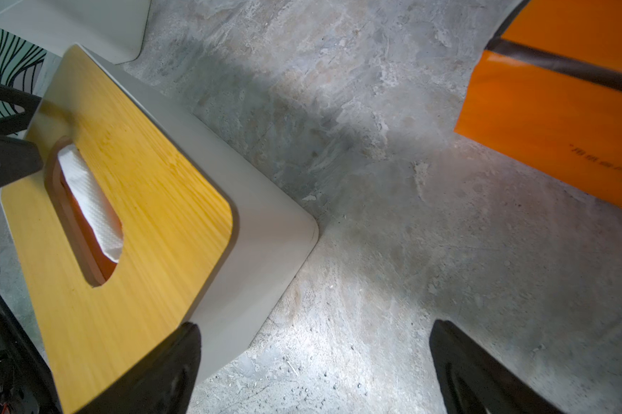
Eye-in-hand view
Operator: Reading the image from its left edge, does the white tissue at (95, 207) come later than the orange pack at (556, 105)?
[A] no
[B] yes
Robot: A
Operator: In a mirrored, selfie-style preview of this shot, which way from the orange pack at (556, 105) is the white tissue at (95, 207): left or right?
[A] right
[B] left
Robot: A
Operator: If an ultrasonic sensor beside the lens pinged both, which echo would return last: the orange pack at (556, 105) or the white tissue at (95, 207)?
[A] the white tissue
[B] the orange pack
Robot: A
